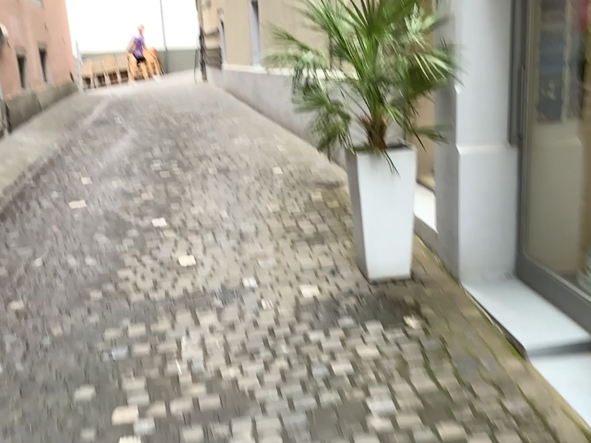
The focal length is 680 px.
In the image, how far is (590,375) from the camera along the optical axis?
8.53ft

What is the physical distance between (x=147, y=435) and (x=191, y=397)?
0.87ft

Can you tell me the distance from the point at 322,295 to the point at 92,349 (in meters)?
1.14

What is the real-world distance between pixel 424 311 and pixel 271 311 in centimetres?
74

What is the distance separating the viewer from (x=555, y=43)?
3391 mm

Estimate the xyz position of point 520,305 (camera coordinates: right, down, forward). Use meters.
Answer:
(1.08, 0.40, 3.23)

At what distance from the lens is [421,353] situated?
9.37 feet

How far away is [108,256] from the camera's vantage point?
4.20 metres

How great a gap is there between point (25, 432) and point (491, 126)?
8.25 feet

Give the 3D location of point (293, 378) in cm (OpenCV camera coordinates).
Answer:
(-1, 63, 270)

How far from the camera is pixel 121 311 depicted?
135 inches

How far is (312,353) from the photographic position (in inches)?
114

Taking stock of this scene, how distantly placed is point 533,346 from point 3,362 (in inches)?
89.7

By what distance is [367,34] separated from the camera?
10.5 ft

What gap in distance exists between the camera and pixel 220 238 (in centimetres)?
435

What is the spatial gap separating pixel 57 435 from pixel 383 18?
227cm

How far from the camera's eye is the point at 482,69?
11.1ft

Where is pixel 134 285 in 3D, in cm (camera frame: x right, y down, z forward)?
(-89, 36, 374)
